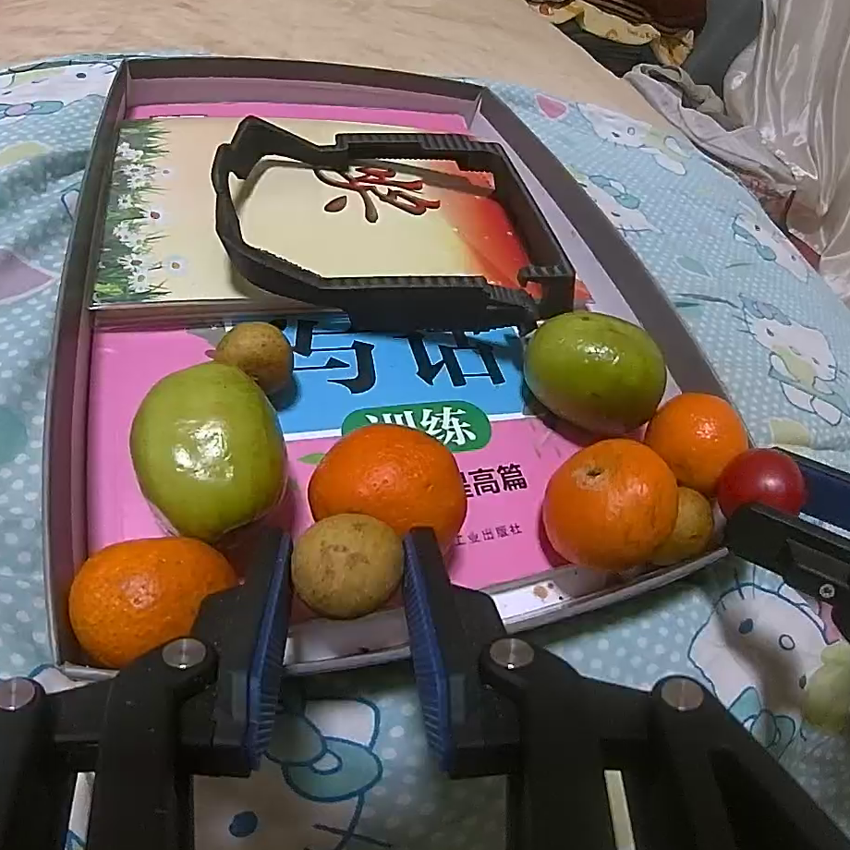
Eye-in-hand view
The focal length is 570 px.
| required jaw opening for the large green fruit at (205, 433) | 37 millimetres |
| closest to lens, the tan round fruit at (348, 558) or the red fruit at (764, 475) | the tan round fruit |
